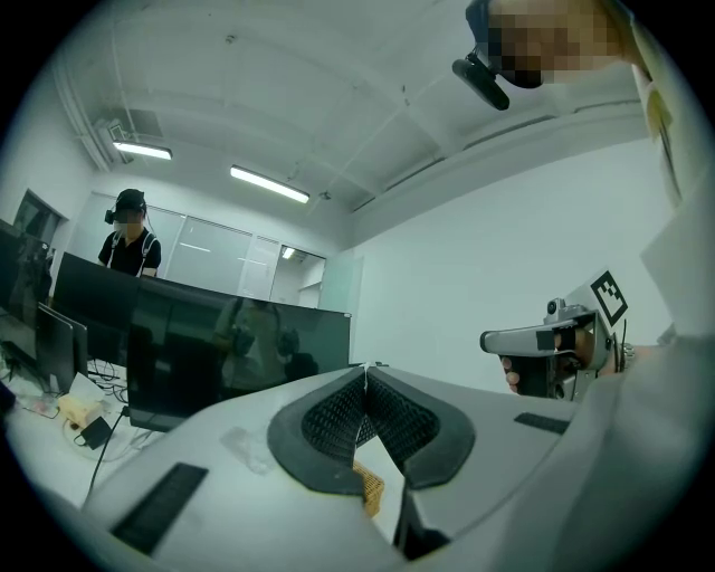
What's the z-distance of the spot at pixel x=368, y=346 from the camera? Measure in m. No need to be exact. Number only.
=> 2.1
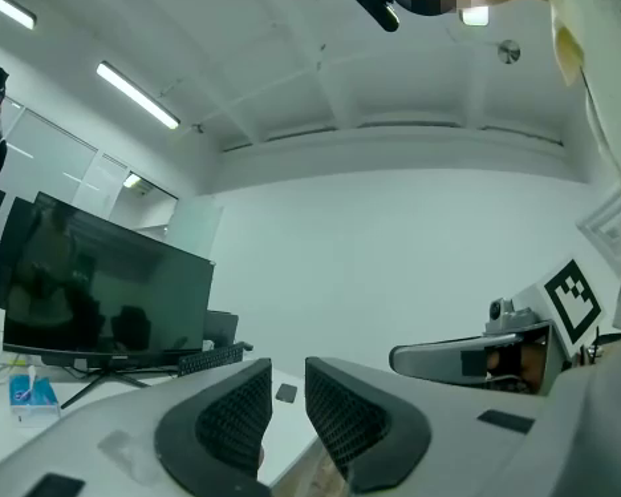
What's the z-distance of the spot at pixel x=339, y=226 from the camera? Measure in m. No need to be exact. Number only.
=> 1.9
